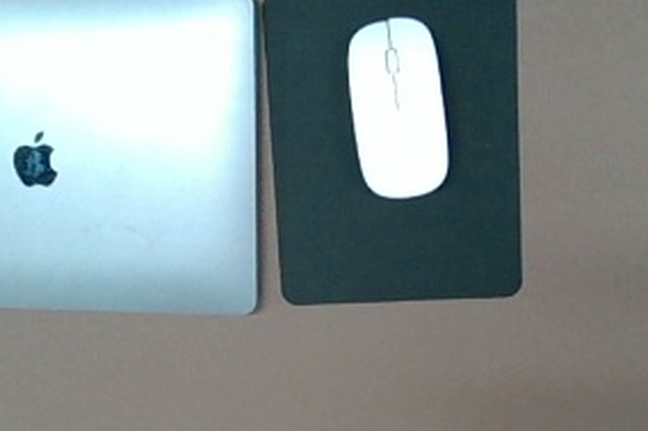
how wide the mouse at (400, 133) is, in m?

0.059 m.

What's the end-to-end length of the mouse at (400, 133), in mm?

113 mm.

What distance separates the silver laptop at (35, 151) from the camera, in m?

0.597 m.

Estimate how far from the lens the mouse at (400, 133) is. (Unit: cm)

57.1 cm.

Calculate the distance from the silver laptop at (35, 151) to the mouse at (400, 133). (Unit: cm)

24.7 cm.

